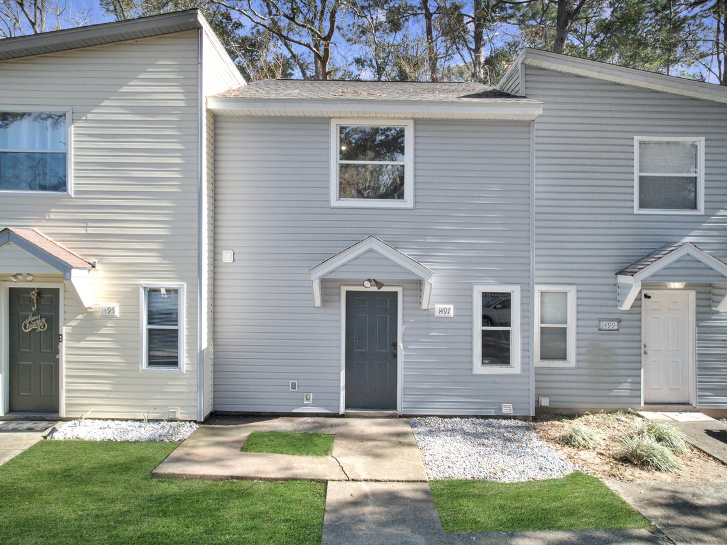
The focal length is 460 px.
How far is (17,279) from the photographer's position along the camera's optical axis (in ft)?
23.7

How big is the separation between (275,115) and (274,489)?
562 cm

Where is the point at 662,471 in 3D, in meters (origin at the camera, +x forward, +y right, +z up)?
(5.90, 3.84, -2.56)

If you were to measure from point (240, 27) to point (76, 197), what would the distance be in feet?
45.7

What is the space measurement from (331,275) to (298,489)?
3140 millimetres

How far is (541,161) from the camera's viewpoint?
8164 mm

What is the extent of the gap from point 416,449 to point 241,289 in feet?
12.4

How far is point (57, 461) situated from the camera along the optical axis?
5866 millimetres

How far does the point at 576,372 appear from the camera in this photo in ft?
26.8

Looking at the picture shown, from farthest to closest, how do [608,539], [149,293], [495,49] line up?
1. [495,49]
2. [149,293]
3. [608,539]

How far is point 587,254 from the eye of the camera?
8.15m

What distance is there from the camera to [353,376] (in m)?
7.84

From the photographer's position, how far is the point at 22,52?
702 centimetres

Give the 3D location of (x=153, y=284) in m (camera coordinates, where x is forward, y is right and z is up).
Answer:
(7.23, -3.32, -0.18)

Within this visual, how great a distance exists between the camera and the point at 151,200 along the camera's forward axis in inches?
286

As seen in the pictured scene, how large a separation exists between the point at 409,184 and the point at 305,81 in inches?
144

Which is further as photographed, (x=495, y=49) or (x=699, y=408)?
(x=495, y=49)

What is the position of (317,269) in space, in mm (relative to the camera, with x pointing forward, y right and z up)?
(7229, -728, 41)

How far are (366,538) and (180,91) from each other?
6.76m

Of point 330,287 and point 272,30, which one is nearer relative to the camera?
point 330,287

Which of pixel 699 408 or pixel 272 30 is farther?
pixel 272 30

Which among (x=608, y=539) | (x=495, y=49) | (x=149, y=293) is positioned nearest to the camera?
(x=608, y=539)

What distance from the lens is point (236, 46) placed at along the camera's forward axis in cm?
1810
